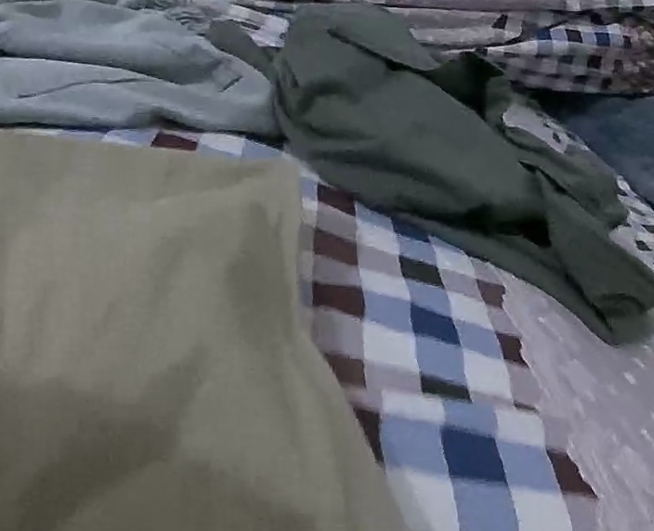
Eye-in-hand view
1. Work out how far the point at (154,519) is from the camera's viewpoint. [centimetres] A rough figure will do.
11
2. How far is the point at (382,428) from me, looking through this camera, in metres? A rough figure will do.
0.19
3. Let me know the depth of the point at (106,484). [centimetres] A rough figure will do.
11
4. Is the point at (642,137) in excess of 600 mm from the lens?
yes
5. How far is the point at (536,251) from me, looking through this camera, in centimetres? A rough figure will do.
37
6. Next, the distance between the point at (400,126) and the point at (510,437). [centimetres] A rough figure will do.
21
